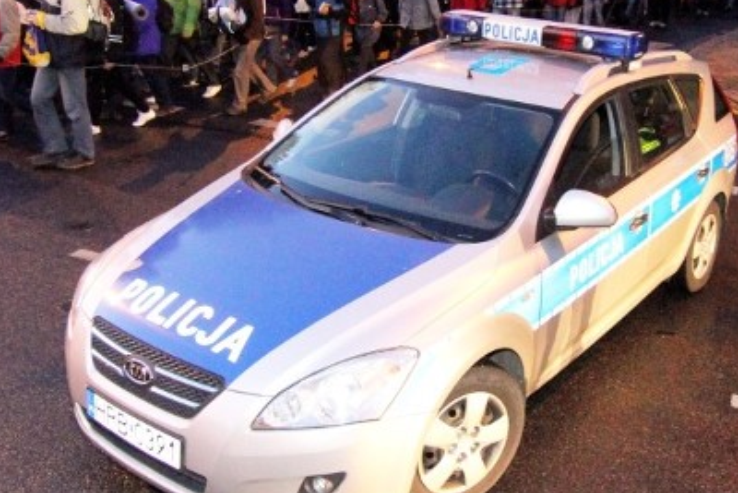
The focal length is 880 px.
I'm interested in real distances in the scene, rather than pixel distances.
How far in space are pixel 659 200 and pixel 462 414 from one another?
1.90 metres

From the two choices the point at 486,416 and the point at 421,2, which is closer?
the point at 486,416

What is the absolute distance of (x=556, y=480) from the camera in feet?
12.9

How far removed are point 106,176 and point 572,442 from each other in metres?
5.31

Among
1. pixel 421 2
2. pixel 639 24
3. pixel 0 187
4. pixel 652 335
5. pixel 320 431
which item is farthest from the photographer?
pixel 639 24

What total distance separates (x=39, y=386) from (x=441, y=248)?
2.32 meters

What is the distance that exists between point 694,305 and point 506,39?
2.14 meters

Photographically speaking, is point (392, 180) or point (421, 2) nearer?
point (392, 180)

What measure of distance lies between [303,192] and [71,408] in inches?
61.3

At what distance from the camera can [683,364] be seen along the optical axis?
4897 millimetres

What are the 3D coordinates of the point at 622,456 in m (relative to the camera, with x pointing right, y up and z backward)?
(1.20, -0.98, -4.11)

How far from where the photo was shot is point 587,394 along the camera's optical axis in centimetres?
459

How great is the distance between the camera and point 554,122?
4130 millimetres

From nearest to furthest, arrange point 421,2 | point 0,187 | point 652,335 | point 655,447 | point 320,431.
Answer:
point 320,431 < point 655,447 < point 652,335 < point 0,187 < point 421,2

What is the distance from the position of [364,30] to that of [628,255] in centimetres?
761

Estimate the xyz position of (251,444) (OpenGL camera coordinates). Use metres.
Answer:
(-0.40, -0.69, -3.22)

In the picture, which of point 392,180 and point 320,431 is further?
point 392,180

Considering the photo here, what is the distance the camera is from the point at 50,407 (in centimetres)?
453

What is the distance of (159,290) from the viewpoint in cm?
366

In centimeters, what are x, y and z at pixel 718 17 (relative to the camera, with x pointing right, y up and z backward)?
(910, 594, -2163)

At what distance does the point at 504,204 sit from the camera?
3.90 m

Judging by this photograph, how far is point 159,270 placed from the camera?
3.80 metres

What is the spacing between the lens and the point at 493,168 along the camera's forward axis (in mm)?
4082
